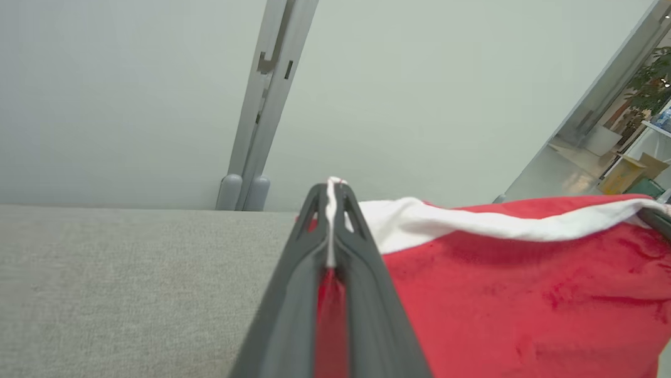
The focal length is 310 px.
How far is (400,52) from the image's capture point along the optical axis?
2.053 feet

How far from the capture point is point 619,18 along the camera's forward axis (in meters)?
0.820

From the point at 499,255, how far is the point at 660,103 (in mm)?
5012

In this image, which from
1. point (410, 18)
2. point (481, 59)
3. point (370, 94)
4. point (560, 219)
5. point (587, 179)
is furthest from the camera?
point (587, 179)

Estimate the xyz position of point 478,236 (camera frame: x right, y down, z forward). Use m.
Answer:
(0.081, 0.027, 0.177)

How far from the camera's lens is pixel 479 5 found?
2.064 ft

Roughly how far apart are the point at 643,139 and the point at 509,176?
9.040ft

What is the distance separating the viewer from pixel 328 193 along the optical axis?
0.098 meters

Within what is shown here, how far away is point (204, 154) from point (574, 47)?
991 mm

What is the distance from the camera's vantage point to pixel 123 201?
0.577 meters

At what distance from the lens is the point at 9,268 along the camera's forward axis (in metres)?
0.223

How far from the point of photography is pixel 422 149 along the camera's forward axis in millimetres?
843

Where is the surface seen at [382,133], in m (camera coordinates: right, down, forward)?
(0.114, -0.136, 0.746)

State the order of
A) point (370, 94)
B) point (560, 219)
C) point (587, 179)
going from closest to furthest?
1. point (560, 219)
2. point (370, 94)
3. point (587, 179)

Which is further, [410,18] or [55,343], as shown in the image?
[410,18]

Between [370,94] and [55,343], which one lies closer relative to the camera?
[55,343]

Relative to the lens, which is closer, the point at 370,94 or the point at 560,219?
the point at 560,219

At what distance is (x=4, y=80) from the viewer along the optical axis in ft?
1.270

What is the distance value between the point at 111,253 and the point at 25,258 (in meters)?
0.064

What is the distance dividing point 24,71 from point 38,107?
0.183 feet

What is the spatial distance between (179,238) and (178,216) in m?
0.042

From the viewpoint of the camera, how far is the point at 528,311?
199 millimetres

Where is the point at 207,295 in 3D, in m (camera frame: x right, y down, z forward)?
(-0.114, 0.095, 0.270)
